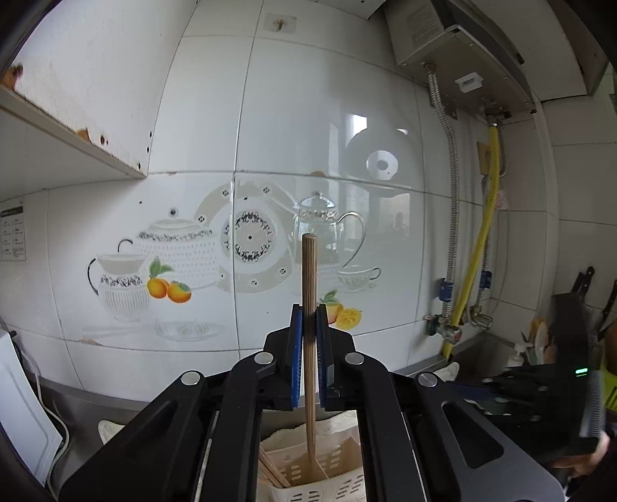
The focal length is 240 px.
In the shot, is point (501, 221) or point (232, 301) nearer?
point (232, 301)

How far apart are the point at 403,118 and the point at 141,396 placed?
0.68 meters

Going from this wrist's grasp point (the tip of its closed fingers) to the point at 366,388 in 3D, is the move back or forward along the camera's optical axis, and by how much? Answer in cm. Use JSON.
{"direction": "back", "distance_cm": 6.9}

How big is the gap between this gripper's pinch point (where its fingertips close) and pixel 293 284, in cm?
20.6

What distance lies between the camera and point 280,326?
13.17 inches

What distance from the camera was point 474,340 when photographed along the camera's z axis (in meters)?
0.51

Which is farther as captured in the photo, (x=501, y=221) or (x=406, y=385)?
(x=501, y=221)

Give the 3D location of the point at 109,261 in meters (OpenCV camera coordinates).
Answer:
(-0.279, 0.016, 0.240)

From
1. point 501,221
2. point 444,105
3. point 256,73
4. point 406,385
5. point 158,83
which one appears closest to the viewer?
point 406,385

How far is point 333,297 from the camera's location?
1.177 feet

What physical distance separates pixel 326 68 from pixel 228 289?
0.38m

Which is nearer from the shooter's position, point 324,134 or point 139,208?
point 139,208

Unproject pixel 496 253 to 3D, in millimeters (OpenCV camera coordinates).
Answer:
(523, 10, 520)

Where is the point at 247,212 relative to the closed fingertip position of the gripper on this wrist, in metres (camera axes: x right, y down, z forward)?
(-0.083, -0.084, 0.173)

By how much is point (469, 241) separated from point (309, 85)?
0.47m

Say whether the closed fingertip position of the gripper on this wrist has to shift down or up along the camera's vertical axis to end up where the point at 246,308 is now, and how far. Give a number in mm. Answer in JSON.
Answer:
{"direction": "down", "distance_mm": 46}

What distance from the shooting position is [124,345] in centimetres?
25.4

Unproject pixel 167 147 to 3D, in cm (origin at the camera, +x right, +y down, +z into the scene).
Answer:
(-19.2, -13.7, 25.5)

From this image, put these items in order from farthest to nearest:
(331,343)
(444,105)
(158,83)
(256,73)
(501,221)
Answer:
1. (501,221)
2. (444,105)
3. (256,73)
4. (158,83)
5. (331,343)

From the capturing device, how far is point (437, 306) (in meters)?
0.44

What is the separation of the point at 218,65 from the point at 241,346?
42.6 cm

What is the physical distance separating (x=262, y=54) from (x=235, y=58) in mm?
44

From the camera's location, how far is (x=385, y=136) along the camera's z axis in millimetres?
362

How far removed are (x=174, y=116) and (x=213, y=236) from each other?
18.1cm

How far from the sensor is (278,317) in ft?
1.09

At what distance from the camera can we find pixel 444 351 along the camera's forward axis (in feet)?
1.53

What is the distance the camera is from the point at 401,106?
0.37m
